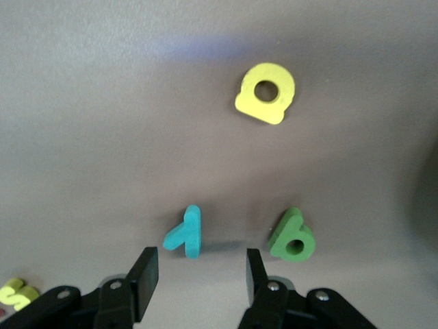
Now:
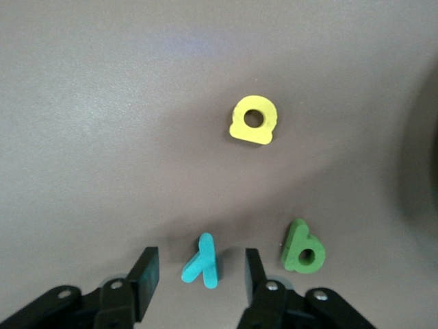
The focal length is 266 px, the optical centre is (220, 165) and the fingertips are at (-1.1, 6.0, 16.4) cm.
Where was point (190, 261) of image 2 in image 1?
[173, 230]
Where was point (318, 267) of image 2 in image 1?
[305, 258]
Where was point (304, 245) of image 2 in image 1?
[295, 235]
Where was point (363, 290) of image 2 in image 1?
[345, 284]
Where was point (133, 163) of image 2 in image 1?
[122, 120]
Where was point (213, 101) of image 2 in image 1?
[221, 62]
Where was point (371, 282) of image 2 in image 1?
[355, 278]
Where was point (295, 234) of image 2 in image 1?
[288, 223]
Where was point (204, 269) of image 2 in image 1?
[187, 240]
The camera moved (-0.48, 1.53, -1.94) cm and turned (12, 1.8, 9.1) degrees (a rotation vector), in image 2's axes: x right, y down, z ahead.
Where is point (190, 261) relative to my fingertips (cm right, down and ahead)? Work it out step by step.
Match in image 1: (173, 230)
Lens distortion: small
Corrected for the turn = (173, 230) rotated by (-12, -1.8, -9.1) degrees = (177, 302)
Disparity in y = 302 - 261 = 41 px
Pixels from centre = 302 - 165 = 137 px
Depth = (focal length * move down - pixels from centre * move ahead) / disparity = (266 * 1.53 - 137 * (-1.94)) / 41 = (406.98 - (-265.78)) / 41 = 672.76 / 41 = 16.4 cm
Right of the camera = (x - centre x) * depth / focal length = (190 - 220) * 16.4 / 266 = -1.8 cm
Down from the camera = (y - centre y) * depth / focal length = (261 - 165) * 16.4 / 266 = 5.9 cm
From the fingertips = (right, down, depth) - fingertips = (-1.8, 5.9, 16.4) - (-1.1, 6.0, 16.4) = (-0.7, -0.1, 0.0) cm
Would the fingertips close on that exact spot? yes
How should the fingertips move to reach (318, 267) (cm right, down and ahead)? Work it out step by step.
Match in image 1: (305, 258)
Lens distortion: small
Corrected for the turn = (305, 258) rotated by (-12, -1.8, -9.1) degrees = (323, 309)
Disparity in y = 309 - 267 = 42 px
Pixels from centre = 309 - 165 = 144 px
Depth = (focal length * move down - pixels from centre * move ahead) / disparity = (266 * 1.53 - 144 * (-1.94)) / 42 = (406.98 - (-279.36)) / 42 = 686.34 / 42 = 16.3 cm
Right of the camera = (x - centre x) * depth / focal length = (318 - 220) * 16.3 / 266 = 6.0 cm
Down from the camera = (y - centre y) * depth / focal length = (267 - 165) * 16.3 / 266 = 6.3 cm
From the fingertips = (right, down, depth) - fingertips = (6.0, 6.3, 16.3) - (-1.1, 6.0, 16.4) = (7.1, 0.3, -0.1) cm
Would the fingertips close on that exact spot? no
